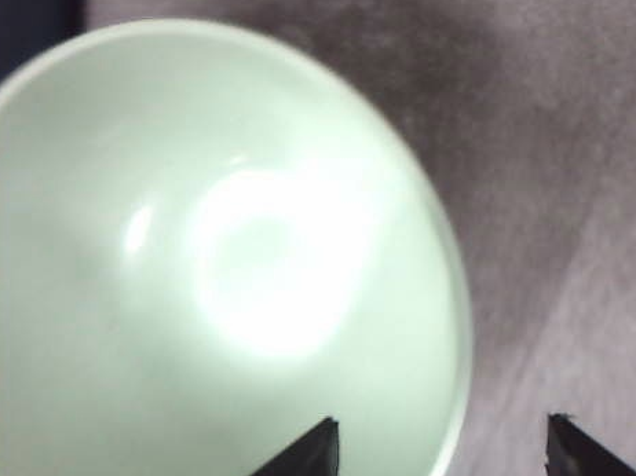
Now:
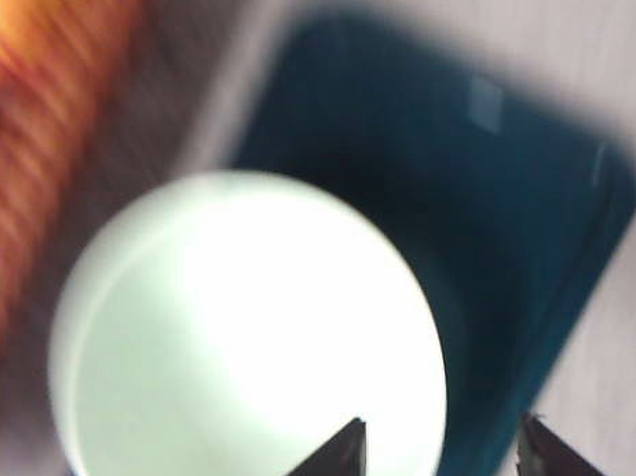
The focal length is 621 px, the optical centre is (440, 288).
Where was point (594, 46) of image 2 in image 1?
out of view
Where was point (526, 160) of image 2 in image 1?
out of view
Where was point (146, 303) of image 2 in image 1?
out of view
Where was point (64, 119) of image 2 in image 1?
out of view
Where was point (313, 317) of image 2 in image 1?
out of view
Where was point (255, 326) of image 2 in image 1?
out of view
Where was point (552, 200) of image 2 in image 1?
out of view
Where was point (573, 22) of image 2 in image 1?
out of view
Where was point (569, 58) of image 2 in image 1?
out of view
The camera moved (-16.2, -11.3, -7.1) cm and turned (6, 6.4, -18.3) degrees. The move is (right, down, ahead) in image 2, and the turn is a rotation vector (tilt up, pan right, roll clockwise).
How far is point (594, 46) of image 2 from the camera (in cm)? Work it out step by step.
In image 1: out of view, so can't triangulate
Depth by eye ~ 25.7 cm
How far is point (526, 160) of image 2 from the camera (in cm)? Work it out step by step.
In image 1: out of view, so can't triangulate
Depth by eye ~ 25.8 cm
